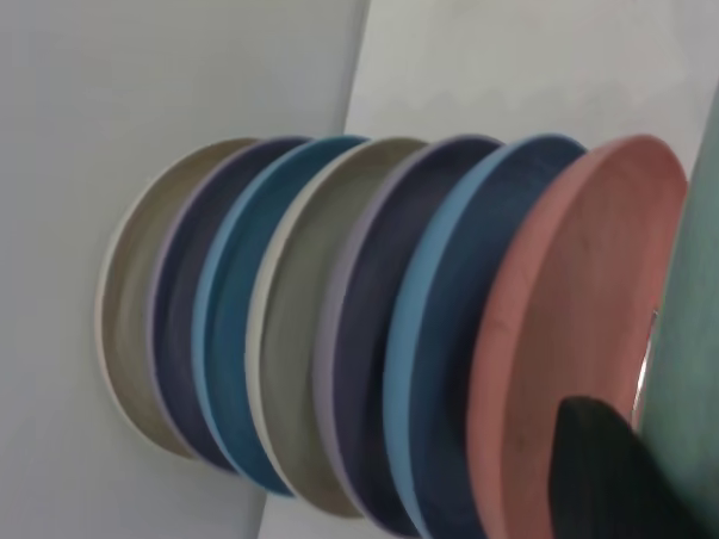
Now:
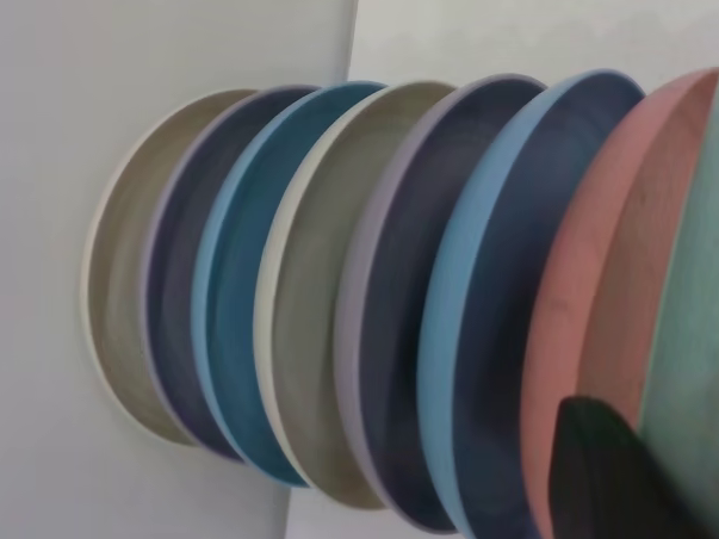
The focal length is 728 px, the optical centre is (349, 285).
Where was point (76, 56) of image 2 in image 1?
[104, 96]
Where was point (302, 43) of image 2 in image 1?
[306, 93]
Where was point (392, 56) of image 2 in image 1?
[386, 110]
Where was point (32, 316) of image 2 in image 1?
[47, 320]
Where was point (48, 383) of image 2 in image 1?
[56, 381]
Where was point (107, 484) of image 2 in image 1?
[101, 478]
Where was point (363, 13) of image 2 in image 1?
[362, 70]
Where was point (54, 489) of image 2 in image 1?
[53, 478]
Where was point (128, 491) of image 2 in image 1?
[119, 486]
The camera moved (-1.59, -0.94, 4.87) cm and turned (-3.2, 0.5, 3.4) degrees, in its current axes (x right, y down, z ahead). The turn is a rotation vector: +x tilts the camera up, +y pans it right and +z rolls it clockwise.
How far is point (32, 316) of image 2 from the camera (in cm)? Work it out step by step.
Same point in image 1: (47, 320)
Lens distortion: small
Corrected for the turn = (47, 320) rotated by (3.2, -0.5, -3.4) degrees = (41, 297)
Disparity in y = 297 − 316 = -19 px
Pixels from centre = 297 − 285 = 12 px
Depth = (focal length × move down − pixels from centre × move ahead) ÷ disparity = (728 × (-0.94) − 12 × 4.87) ÷ (-19) = (-684.32 − 58.44) ÷ (-19) = -742.76 ÷ (-19) = 39.1 cm
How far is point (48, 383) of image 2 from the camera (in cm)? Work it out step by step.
Same point in image 1: (56, 381)
Lens distortion: small
Corrected for the turn = (56, 381) rotated by (3.2, -0.5, -3.4) degrees = (56, 357)
Disparity in y = 357 − 383 = -26 px
Pixels from centre = 357 − 285 = 72 px
Depth = (focal length × move down − pixels from centre × move ahead) ÷ disparity = (728 × (-0.94) − 72 × 4.87) ÷ (-26) = (-684.32 − 350.64) ÷ (-26) = -1034.96 ÷ (-26) = 39.8 cm
